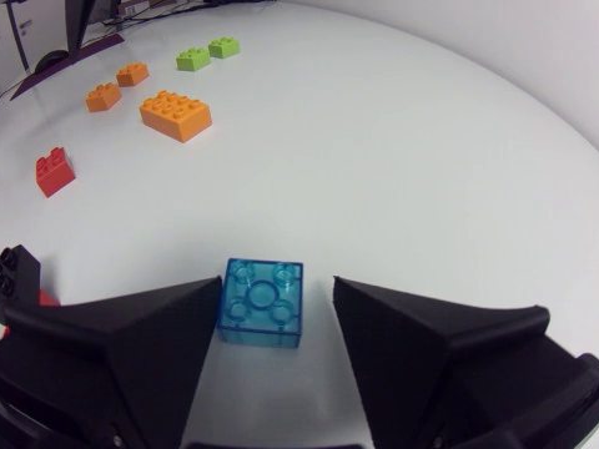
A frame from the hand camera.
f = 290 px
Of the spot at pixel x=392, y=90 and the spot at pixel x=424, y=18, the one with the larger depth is the spot at pixel x=424, y=18.
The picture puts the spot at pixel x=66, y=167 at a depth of 16.3 centimetres.
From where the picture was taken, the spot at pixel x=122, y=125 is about 22.1 centimetres away.
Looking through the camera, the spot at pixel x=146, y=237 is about 14.5 centimetres away.
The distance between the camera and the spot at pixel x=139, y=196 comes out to 16.4 centimetres.
